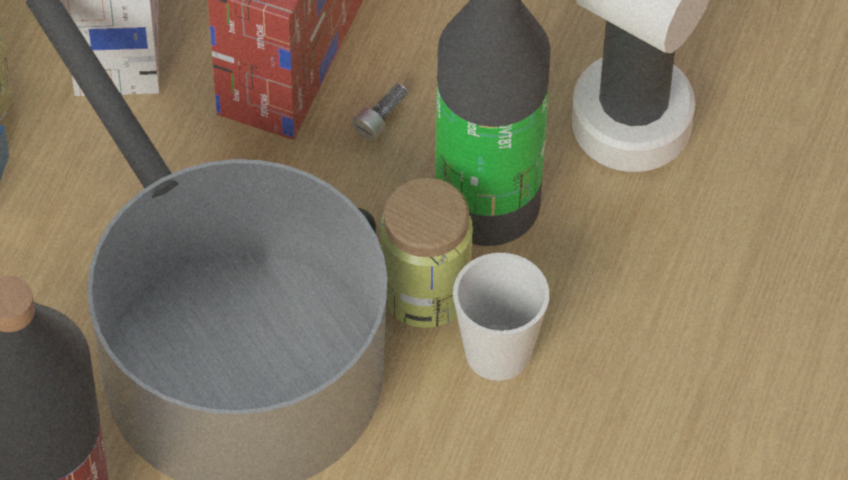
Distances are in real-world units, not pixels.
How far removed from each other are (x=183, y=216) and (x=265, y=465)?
193 mm

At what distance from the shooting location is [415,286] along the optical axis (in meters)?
2.359

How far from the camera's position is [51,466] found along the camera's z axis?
2.151 metres

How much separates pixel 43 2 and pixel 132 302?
8.60 inches

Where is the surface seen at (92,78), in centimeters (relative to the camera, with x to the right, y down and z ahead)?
(-22.8, -11.1, 236.3)

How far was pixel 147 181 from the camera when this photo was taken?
2341 mm

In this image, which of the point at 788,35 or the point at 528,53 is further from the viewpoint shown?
the point at 788,35

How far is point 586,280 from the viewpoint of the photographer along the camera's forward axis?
95.78 inches

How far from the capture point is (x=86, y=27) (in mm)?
2443

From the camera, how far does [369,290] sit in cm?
237.3

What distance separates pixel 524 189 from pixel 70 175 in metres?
0.334

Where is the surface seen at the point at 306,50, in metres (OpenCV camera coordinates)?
(-0.084, -0.135, 2.445)

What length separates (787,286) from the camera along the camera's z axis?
2.431 meters

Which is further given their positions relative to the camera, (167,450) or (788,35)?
(788,35)

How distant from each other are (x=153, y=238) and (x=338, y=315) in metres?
0.142

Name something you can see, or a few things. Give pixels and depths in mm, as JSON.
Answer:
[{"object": "jar", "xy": [424, 250], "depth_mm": 2324}, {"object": "cup", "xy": [500, 313], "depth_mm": 2398}]

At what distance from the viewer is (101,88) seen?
236.1 centimetres

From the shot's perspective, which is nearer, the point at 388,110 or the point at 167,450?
the point at 167,450
